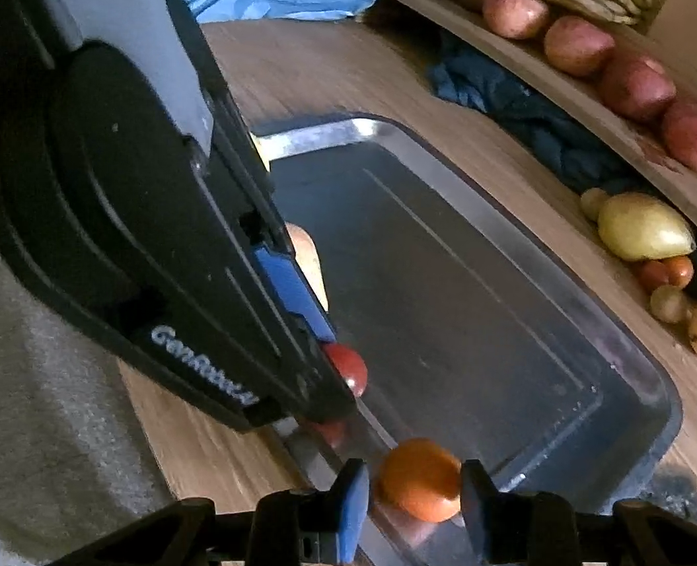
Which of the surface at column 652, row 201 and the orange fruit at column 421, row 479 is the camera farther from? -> surface at column 652, row 201
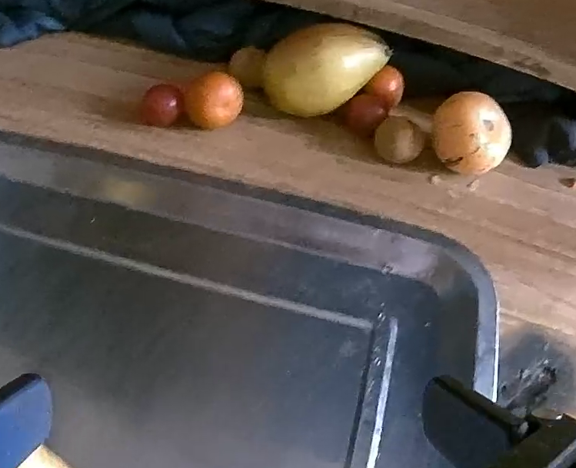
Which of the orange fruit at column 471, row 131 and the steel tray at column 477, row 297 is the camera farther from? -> orange fruit
